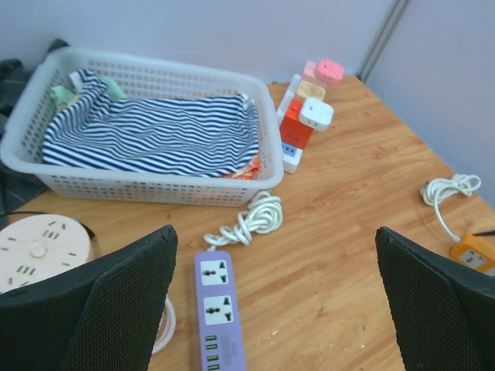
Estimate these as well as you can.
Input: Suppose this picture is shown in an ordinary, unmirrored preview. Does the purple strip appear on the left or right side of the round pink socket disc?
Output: Right.
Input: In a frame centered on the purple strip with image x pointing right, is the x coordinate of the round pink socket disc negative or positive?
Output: Negative.
